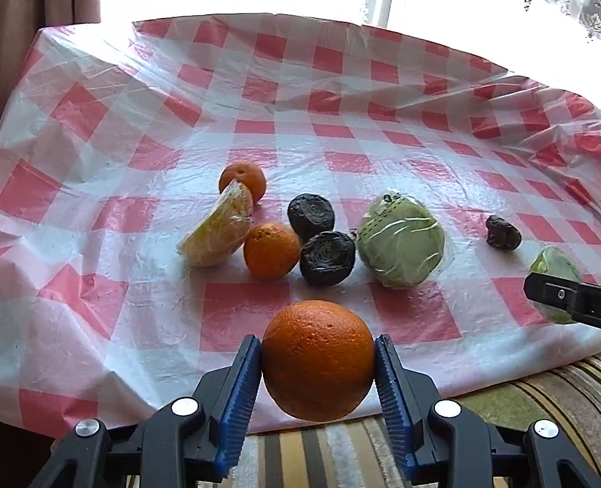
what is distance between the surface at <553, 454> and the surface at <576, 161>
No need to be exact.
Answer:
approximately 63 cm
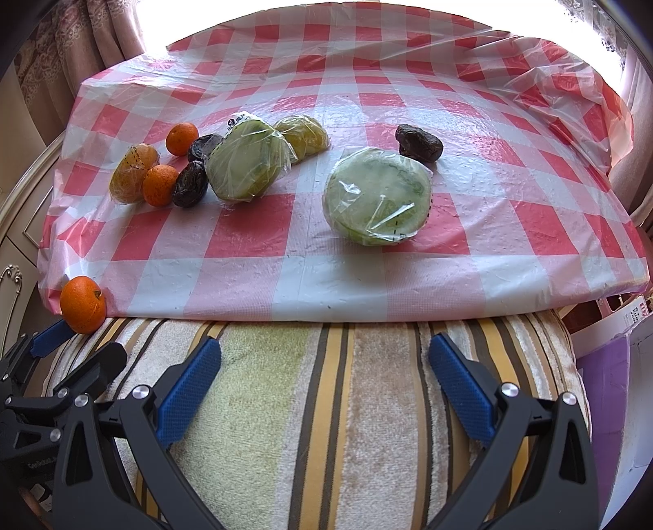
what is distance between the surface at <261, 351> and the surface at <296, 83>
No need to be exact.
Answer:
approximately 42 cm
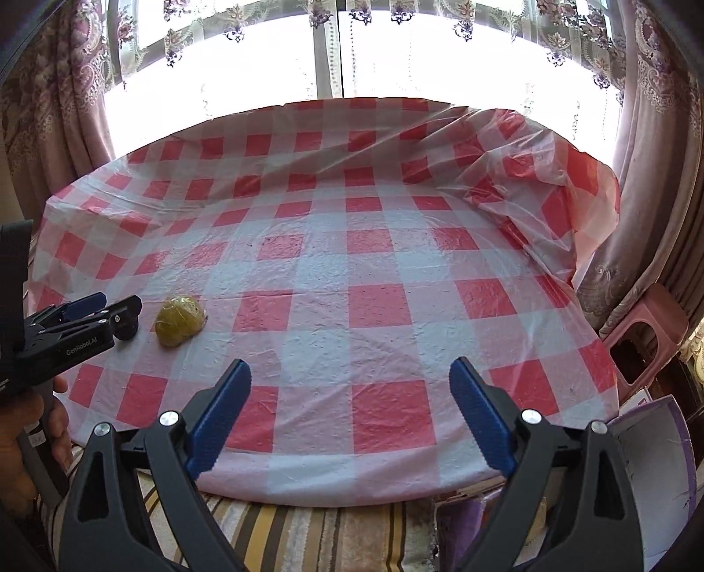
what is distance between the surface at <173, 291> and the surface at <495, 204>
No need to be exact.
Answer:
approximately 47 cm
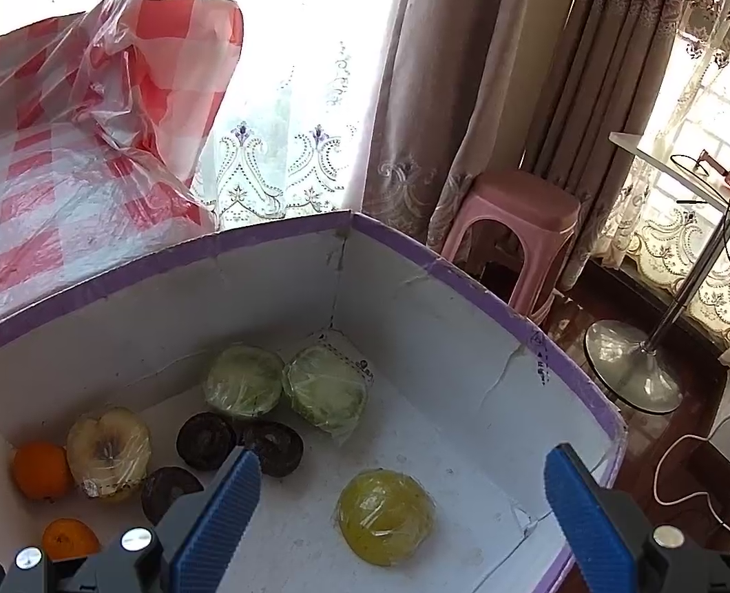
what is distance between the surface at <695, 104> and the surface at <671, 70>
No need to be exact.
Answer:
approximately 17 cm
